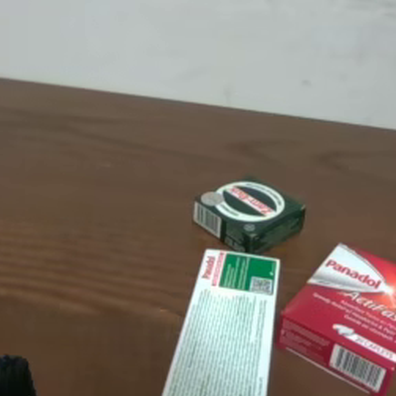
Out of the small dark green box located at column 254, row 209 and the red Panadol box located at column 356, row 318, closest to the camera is the red Panadol box.
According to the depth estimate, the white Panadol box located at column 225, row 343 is 27.7 centimeters from the camera.
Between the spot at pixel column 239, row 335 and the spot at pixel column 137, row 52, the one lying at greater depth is the spot at pixel column 137, row 52.
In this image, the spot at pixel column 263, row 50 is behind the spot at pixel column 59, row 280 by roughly 21.4 centimeters.
